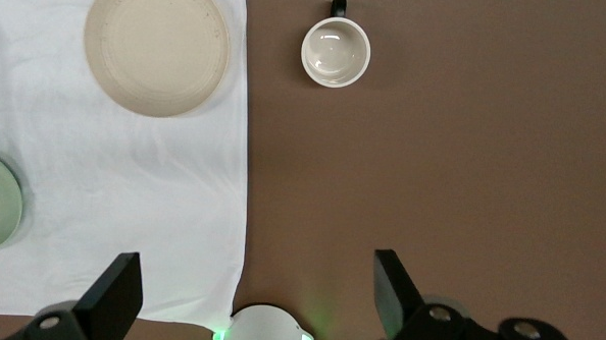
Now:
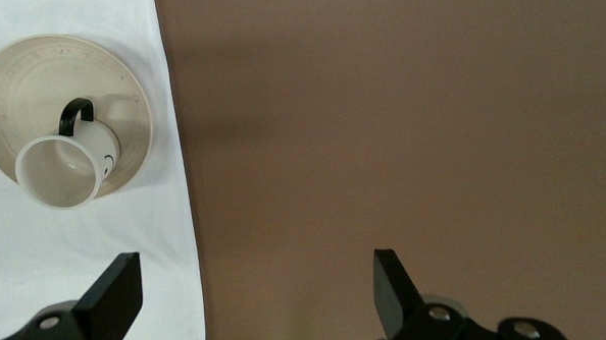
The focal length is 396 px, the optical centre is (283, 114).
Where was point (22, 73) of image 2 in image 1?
[127, 3]
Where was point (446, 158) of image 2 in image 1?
[476, 117]
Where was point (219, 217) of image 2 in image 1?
[271, 149]
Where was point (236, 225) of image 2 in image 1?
[284, 159]
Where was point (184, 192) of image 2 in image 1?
[244, 123]
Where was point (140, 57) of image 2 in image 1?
out of view
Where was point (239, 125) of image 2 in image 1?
[299, 67]
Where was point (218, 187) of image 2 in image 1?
[274, 122]
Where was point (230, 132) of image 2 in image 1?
[290, 73]
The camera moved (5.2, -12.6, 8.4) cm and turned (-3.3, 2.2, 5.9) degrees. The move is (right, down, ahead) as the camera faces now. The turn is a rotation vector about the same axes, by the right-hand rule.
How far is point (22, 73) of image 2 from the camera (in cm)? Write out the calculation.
Same point in image 1: (127, 3)
Lens distortion: small
Without the rotation = (127, 3) rotated by (3.3, -2.2, -5.9) degrees = (94, -6)
Disparity in y = -6 - 73 = -79 px
Pixels from centre = -6 - 114 = -120 px
Depth = (focal length * move down - pixels from centre * move ahead) / disparity = (396 * (-12.6) - (-120) * 8.4) / (-79) = (-4989.6 - (-1008)) / (-79) = -3981.6 / (-79) = 50.4 cm
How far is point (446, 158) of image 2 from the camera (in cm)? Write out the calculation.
Same point in image 1: (476, 117)
Lens distortion: small
Without the rotation = (476, 117) rotated by (3.3, -2.2, -5.9) degrees = (456, 76)
Disparity in y = 76 - 158 = -82 px
Pixels from centre = 76 - 114 = -38 px
Depth = (focal length * move down - pixels from centre * move ahead) / disparity = (396 * (-12.6) - (-38) * 8.4) / (-82) = (-4989.6 - (-319.2)) / (-82) = -4670.4 / (-82) = 57.0 cm
